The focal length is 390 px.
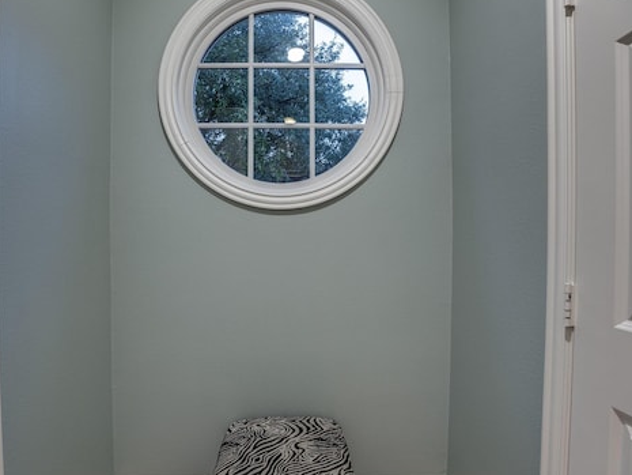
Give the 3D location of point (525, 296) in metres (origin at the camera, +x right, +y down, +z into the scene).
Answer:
(0.59, 0.17, 1.17)

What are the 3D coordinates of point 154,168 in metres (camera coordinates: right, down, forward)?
(-0.69, -0.29, 1.60)

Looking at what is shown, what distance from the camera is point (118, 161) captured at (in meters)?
1.60

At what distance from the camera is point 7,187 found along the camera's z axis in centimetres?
97

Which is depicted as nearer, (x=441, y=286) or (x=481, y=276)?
(x=481, y=276)

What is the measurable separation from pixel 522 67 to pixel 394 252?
0.78 metres

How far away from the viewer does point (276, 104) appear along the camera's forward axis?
68.2 inches

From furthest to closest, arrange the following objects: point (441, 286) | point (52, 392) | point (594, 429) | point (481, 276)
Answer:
point (441, 286) > point (481, 276) > point (52, 392) > point (594, 429)

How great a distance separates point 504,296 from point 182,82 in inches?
59.1

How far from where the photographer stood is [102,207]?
1.52m

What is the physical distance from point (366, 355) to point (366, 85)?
1.19 m

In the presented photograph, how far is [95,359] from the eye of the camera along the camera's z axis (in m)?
1.44

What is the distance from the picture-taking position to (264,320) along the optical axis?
5.34ft

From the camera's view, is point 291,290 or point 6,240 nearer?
point 6,240

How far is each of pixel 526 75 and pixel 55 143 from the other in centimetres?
144

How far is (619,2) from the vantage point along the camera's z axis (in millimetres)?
905

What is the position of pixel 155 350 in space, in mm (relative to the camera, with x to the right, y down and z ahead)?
(-685, 481, 1581)

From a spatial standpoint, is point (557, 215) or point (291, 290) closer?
point (557, 215)

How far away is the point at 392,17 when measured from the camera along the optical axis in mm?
1723

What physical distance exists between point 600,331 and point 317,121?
1260 millimetres

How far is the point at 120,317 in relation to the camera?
1.57 metres

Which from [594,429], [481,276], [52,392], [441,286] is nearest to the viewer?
[594,429]

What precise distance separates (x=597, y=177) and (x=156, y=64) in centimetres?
159
